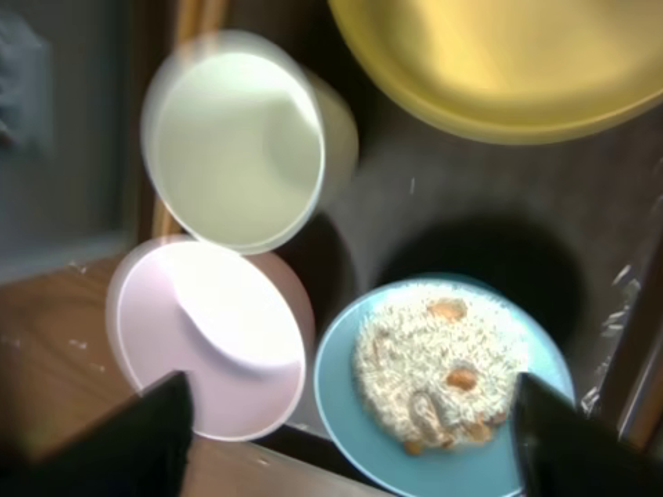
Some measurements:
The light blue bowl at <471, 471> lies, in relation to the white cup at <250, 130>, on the right side of it in the image.
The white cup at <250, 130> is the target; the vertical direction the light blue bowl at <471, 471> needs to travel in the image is up.
